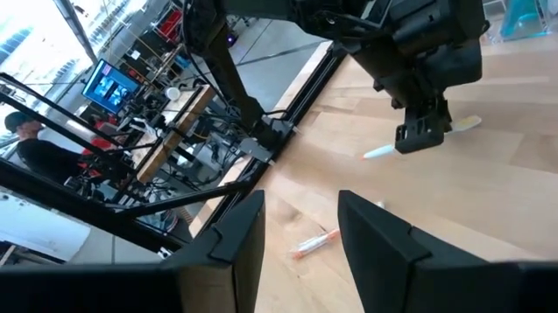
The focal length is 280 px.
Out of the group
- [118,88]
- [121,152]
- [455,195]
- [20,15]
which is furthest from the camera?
[20,15]

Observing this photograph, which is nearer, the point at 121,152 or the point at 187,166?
the point at 121,152

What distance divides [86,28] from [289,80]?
362.2cm

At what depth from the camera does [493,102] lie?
0.40m

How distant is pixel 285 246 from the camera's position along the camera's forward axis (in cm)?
53.7

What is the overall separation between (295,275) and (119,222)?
1.290 ft

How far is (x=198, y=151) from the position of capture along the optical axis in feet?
10.60

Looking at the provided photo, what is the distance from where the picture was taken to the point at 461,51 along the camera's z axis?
0.34m

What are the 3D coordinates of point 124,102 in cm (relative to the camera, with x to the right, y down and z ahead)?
(-168.3, -58.7, 307.9)

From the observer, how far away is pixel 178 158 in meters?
3.43

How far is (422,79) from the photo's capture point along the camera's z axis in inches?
14.37

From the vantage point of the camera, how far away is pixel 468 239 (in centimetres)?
32.9

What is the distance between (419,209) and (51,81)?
5.50m

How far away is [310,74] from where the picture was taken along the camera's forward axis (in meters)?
0.88

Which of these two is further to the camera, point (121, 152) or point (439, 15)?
point (121, 152)

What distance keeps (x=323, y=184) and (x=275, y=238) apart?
143mm

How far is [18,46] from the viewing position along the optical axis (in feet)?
13.24

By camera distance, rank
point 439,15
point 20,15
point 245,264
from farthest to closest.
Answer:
point 20,15 > point 439,15 > point 245,264

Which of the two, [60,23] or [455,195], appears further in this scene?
[60,23]

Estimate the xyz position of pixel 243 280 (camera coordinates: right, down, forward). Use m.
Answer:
(-0.008, 0.029, 0.066)

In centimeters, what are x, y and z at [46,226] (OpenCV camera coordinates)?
(-399.5, 121.4, 484.6)

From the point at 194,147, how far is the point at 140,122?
1.12m

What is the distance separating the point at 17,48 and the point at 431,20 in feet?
18.35
